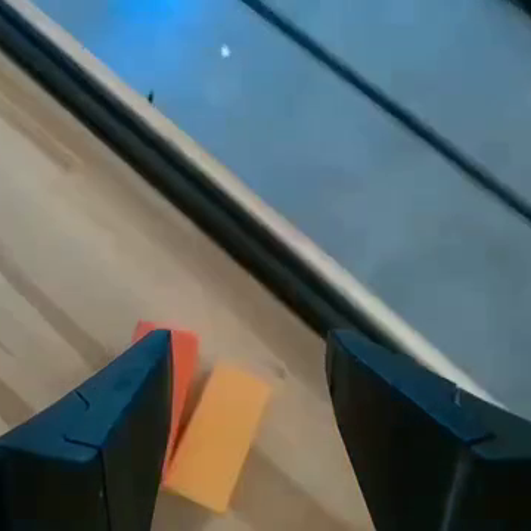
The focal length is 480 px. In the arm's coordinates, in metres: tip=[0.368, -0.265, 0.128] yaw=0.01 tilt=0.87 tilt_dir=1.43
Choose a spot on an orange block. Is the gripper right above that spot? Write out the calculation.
Orange block: at (217, 428)
Going straight down, the gripper lands at: (188, 433)
Error right in the image ≈ 0.013 m
Error up in the image ≈ 0.003 m
Image right, in the arm's axes = (cos(yaw), sin(yaw)) = (cos(0.01), sin(0.01)) = (1.000, 0.010)
Image up, in the arm's axes = (-sin(yaw), cos(yaw)) = (-0.010, 1.000)
Move = error right * image right + error up * image up = 0.013 * (1.000, 0.010) + 0.003 * (-0.010, 1.000) = (0.013, 0.003) m
Goal = tip + move = (0.368, -0.265) + (0.013, 0.003) = (0.381, -0.262) m
Distance to move = sqrt(0.013^2 + 0.003^2) = 0.013 m
Lined up (within 0.02 m)? 0.013 < 0.02, so yes
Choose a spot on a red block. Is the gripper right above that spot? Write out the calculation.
Red block: at (185, 359)
Going straight down, the gripper lands at: (188, 433)
Error right in the image ≈ -0.004 m
Error up in the image ≈ 0.029 m
Image right, in the arm's axes = (cos(yaw), sin(yaw)) = (cos(0.01), sin(0.01)) = (1.000, 0.010)
Image up, in the arm's axes = (-sin(yaw), cos(yaw)) = (-0.010, 1.000)
Move = error right * image right + error up * image up = -0.004 * (1.000, 0.010) + 0.029 * (-0.010, 1.000) = (-0.004, 0.029) m
Goal = tip + move = (0.368, -0.265) + (-0.004, 0.029) = (0.364, -0.236) m
Distance to move = sqrt((-0.004)^2 + 0.029^2) = 0.029 m
Lined up (within 0.02 m)? 0.029 >= 0.02, so no
